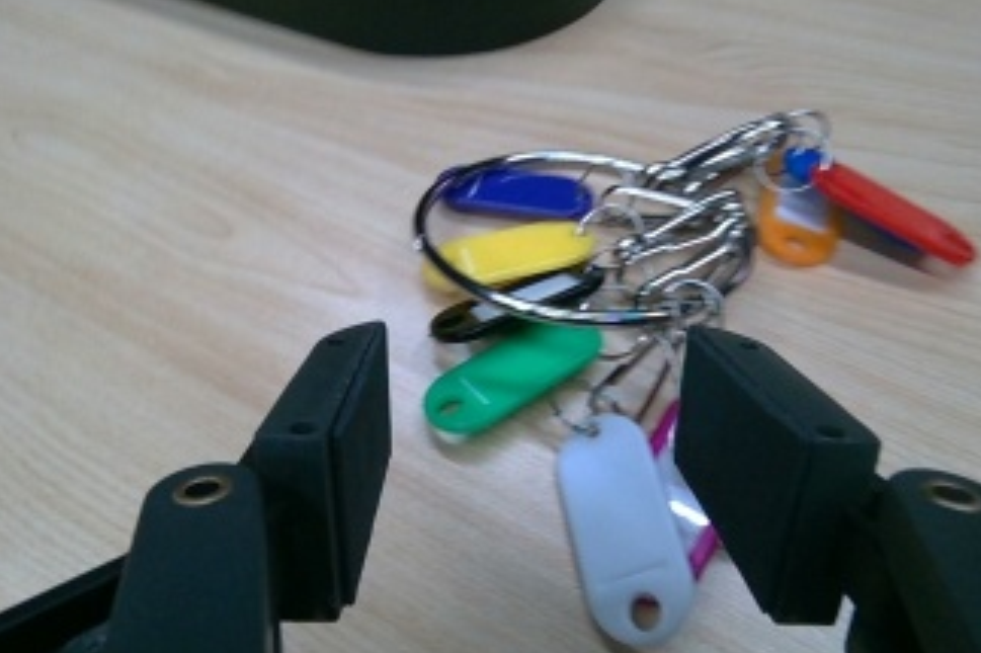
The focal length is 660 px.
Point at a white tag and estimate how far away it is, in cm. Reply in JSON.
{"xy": [633, 563], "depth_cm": 12.9}
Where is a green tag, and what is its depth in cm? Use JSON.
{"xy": [517, 372], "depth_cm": 15.5}
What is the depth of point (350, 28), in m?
0.240
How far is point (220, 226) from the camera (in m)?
0.199
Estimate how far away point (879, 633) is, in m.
0.067
